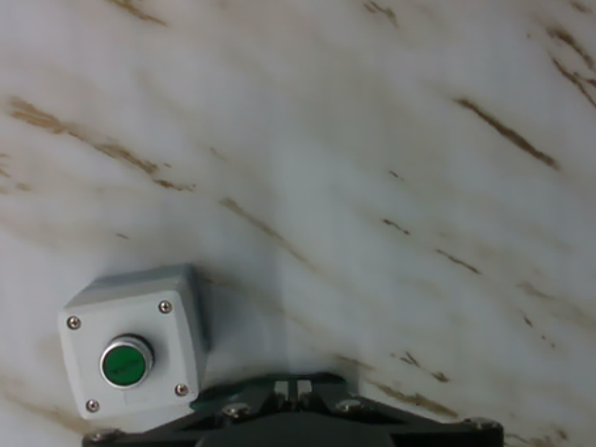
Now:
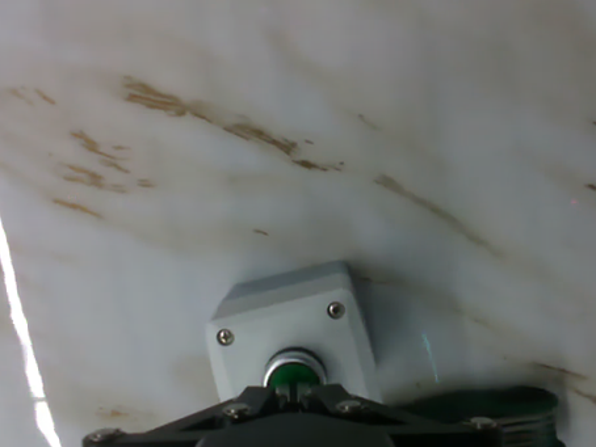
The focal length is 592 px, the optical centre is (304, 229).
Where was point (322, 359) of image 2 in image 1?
[151, 345]
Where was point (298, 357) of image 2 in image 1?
[131, 342]
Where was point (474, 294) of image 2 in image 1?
[293, 298]
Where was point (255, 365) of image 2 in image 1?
[96, 346]
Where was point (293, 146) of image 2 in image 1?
[154, 167]
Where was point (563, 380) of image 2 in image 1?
[356, 370]
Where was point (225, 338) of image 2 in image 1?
[74, 324]
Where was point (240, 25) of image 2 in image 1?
[115, 65]
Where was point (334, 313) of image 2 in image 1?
[164, 309]
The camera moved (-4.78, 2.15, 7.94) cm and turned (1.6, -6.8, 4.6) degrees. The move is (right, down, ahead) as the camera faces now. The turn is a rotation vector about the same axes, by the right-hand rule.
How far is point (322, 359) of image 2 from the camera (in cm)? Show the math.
Same point in image 1: (151, 345)
Lens distortion: small
Without the rotation = (151, 345) rotated by (-1.6, 6.8, -4.6) degrees = (233, 368)
Parallax in x = 233 - 322 = -89 px
Pixels from centre = 233 - 304 = -71 px
Depth = (focal length * move right - pixels from centre * move ahead) / parallax = (592 * (-4.78) - (-71) * 7.94) / (-89) = (-2829.76 - (-563.74)) / (-89) = -2266.02 / (-89) = 25.5 cm
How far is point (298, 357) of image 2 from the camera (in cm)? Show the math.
Same point in image 1: (131, 342)
Lens distortion: small
Without the rotation = (131, 342) rotated by (-1.6, 6.8, -4.6) degrees = (214, 367)
Parallax in x = 214 - 298 = -84 px
Pixels from centre = 214 - 304 = -90 px
Depth = (focal length * move right - pixels from centre * move ahead) / parallax = (592 * (-4.78) - (-90) * 7.94) / (-84) = (-2829.76 - (-714.6)) / (-84) = -2115.16 / (-84) = 25.2 cm
